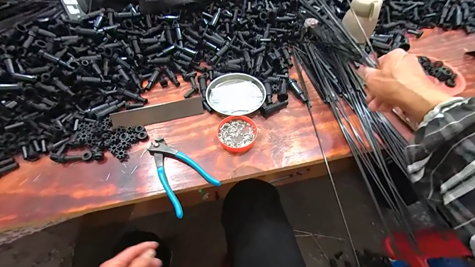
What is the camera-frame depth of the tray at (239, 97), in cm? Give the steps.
Edges: (205, 94), (266, 94)
Actual span across the view ≈ 14.3 cm
Apparent span = 266 - 205 = 61 px
Focal length ≈ 220 px
Distance = focal length · actual span / apparent span = 220 · 14.3 / 61 = 51.6 cm
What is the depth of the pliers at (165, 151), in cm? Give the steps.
Edges: (156, 139), (180, 218)
Actual span across the view ≈ 15.2 cm
Apparent span = √((180 - 156)² + (218 - 139)²) = 83 px
Distance = focal length · actual span / apparent span = 220 · 15.2 / 83 = 40.3 cm
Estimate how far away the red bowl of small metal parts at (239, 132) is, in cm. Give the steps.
Edges: (217, 133), (257, 133)
Actual span across the view ≈ 8.2 cm
Apparent span = 257 - 217 = 40 px
Distance = focal length · actual span / apparent span = 220 · 8.2 / 40 = 45.1 cm
